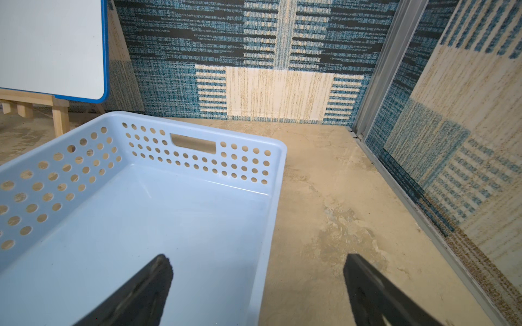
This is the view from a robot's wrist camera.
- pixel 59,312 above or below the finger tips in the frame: below
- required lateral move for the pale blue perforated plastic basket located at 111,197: left
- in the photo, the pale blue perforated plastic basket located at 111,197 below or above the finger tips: above
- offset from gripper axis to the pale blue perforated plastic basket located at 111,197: left by 20.2cm and down by 6.5cm
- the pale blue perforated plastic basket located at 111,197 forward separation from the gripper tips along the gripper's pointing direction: 13.9cm
